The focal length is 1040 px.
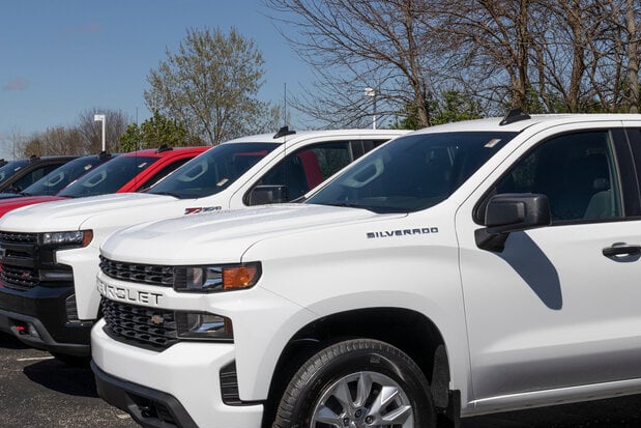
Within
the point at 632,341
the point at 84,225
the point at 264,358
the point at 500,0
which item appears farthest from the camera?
the point at 500,0

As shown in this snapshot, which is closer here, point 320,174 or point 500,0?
point 320,174

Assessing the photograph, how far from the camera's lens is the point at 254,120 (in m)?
39.0

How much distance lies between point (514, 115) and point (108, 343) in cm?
259

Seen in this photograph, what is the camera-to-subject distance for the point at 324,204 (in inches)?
232

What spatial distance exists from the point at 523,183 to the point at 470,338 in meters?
0.91

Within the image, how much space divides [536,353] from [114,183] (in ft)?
20.1

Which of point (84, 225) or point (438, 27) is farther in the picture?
point (438, 27)

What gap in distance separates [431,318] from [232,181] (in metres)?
3.79

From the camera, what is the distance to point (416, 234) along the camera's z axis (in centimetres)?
505

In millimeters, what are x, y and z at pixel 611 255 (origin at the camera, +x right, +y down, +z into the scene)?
(1544, 220, 5513)

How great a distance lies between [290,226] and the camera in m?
5.01

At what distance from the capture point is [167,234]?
517 cm

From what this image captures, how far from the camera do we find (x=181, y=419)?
4.69 meters

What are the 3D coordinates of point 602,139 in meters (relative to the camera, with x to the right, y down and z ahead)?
(1.58, -0.42, 5.83)

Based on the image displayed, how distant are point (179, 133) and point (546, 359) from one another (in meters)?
30.0

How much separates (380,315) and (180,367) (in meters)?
1.01

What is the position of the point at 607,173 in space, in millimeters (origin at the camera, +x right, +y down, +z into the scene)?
(1589, -223, 5772)

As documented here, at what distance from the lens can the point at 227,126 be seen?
38.5 metres

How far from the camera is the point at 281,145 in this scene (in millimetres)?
8860

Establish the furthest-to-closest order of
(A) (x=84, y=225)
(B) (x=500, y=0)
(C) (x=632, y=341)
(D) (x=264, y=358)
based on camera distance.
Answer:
(B) (x=500, y=0)
(A) (x=84, y=225)
(C) (x=632, y=341)
(D) (x=264, y=358)

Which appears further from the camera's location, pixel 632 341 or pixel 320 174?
pixel 320 174

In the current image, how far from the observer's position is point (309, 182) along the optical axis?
880 cm
